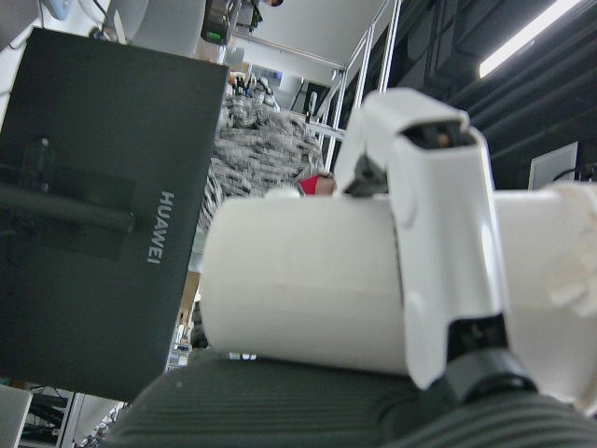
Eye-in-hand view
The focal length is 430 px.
Operator: How far is the spot at pixel <152, 230> from where the picture was taken in inches? Digits only.
Robot: 25.2
Operator: please estimate depth for the spot at pixel <192, 46>
Give it in inches. Digits only.
Robot: 76.0
Operator: Give the depth of the spot at pixel <71, 237> relative to the camera. Give it in inches. Digits only.
Robot: 24.9
Operator: Which one is more in the foreground, the spot at pixel <306, 274> or the spot at pixel <74, 69>?
Robot: spot at pixel <306, 274>
